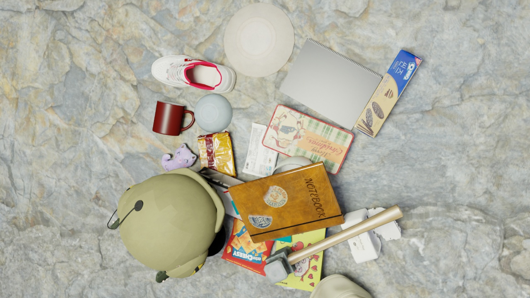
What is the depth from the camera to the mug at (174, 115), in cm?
102.8
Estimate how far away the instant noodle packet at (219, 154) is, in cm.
101.8
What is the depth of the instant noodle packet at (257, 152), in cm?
99.0
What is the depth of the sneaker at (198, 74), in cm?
98.2
